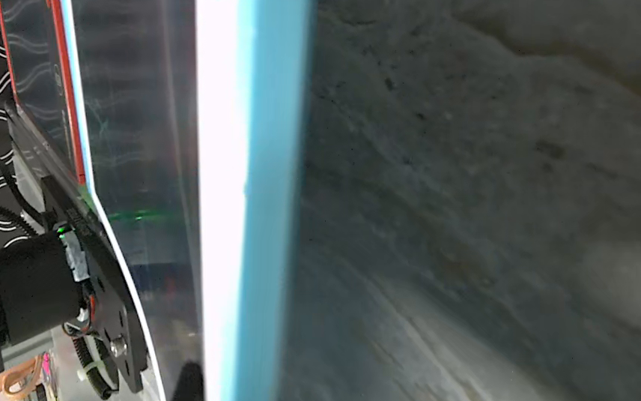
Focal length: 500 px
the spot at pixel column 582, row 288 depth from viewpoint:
9.4 cm.
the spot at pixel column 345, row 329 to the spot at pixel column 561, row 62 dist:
8.7 cm.
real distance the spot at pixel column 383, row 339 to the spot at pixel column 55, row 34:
28.8 cm.
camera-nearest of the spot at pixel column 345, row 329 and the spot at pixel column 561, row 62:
The spot at pixel column 561, row 62.
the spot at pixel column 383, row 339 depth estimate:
13.5 cm.
